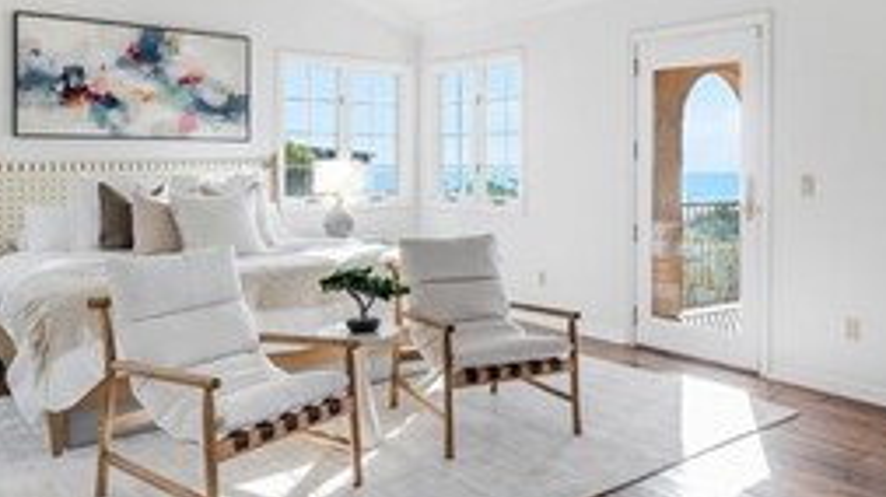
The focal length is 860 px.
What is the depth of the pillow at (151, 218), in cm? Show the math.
Edge pixels: (154, 191), (154, 254)
Real size: about 34.7 cm
Size in the image = 254 - 191 = 63 px
Depth = focal length * real size / size in the image = 860 * 34.7 / 63 = 473.7 cm
